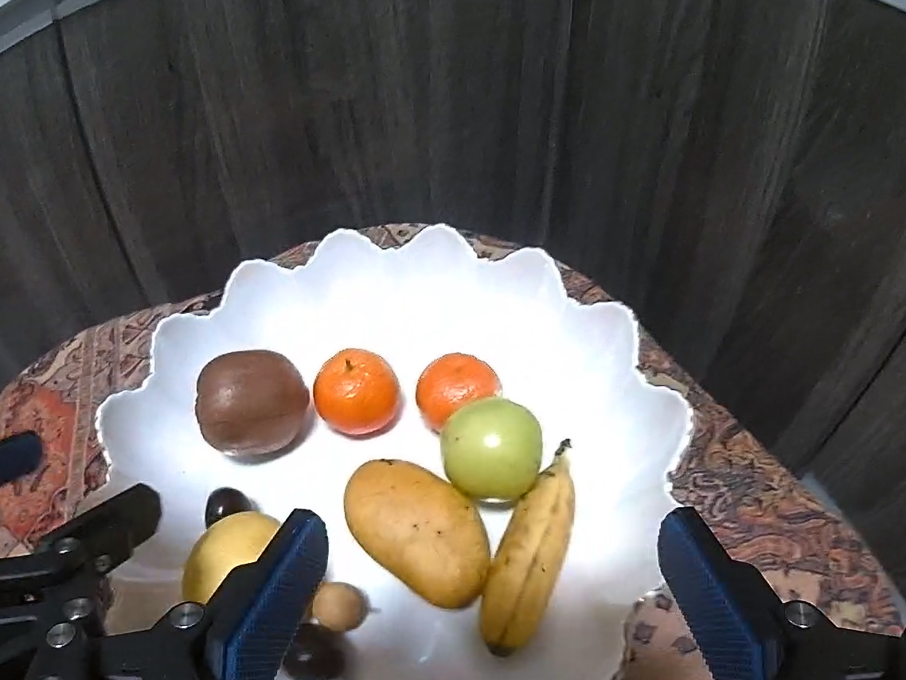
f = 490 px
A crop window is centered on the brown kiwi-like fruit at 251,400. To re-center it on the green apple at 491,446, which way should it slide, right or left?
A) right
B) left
A)
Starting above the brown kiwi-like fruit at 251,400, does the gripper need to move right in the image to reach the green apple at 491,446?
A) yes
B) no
A)
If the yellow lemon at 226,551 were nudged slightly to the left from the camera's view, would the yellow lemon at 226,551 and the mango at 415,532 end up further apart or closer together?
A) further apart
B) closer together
A)
